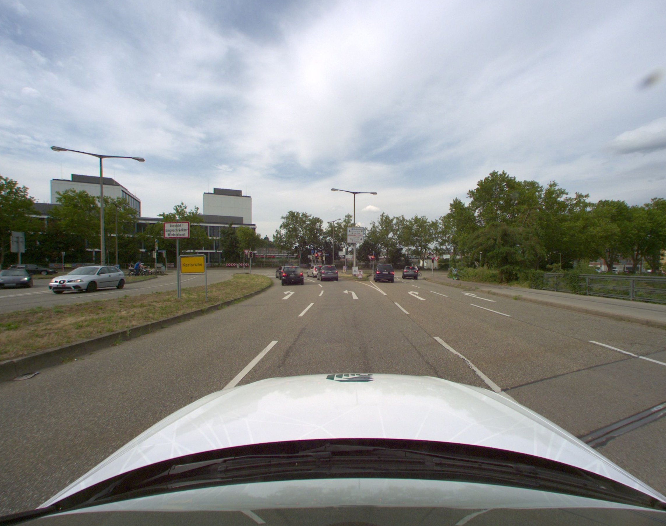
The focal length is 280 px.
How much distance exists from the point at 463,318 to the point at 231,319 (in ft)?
22.1

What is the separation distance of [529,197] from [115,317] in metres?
62.9

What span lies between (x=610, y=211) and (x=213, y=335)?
94593 millimetres

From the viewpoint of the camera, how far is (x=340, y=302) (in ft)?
38.5

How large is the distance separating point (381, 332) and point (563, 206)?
2671 inches

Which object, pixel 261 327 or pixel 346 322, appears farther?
pixel 346 322

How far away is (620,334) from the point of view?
626 cm

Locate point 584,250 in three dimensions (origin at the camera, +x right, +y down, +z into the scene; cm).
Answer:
(5238, -261, 5660)

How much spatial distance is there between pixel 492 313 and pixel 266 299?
914 cm

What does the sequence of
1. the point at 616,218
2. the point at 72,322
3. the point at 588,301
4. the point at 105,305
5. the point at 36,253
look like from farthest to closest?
the point at 616,218
the point at 36,253
the point at 588,301
the point at 105,305
the point at 72,322

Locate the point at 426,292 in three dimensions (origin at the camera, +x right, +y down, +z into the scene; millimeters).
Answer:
(5577, 1727, 16658)

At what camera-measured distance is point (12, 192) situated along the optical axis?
46.0 metres

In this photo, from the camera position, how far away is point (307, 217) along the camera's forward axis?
67.4 meters

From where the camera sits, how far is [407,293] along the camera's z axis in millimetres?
15966

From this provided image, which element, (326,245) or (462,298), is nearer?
(462,298)

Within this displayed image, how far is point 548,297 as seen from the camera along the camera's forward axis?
12.7 m

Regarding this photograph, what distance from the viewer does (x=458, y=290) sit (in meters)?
18.6

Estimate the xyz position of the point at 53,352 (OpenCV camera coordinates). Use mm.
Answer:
(-4426, 1396, 4696)

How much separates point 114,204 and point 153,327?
154ft

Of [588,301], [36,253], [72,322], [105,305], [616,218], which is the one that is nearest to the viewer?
[72,322]

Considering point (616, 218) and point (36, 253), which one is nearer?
point (36, 253)

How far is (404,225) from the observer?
239 feet

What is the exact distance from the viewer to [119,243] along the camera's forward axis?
178 ft
